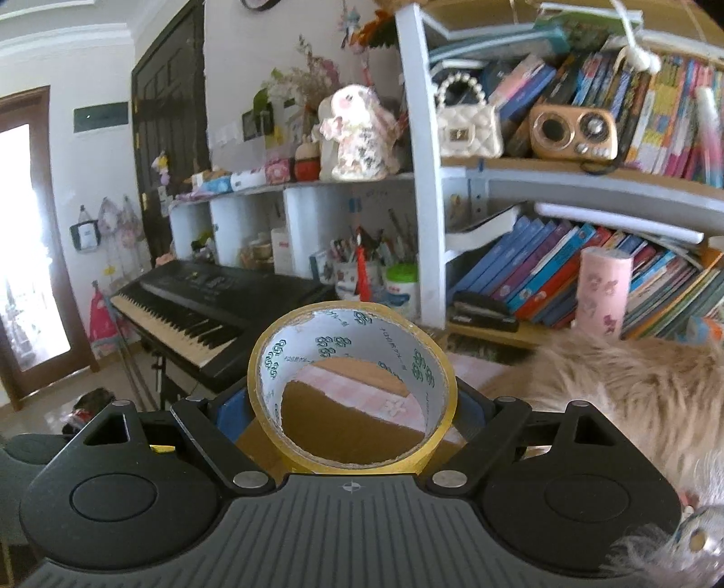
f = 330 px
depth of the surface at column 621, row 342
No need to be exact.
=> 33cm
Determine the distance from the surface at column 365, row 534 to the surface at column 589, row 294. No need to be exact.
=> 50cm
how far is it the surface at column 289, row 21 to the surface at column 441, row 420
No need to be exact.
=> 124cm
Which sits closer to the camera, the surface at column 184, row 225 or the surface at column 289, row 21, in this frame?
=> The surface at column 289, row 21
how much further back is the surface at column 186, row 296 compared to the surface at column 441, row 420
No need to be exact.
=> 79cm
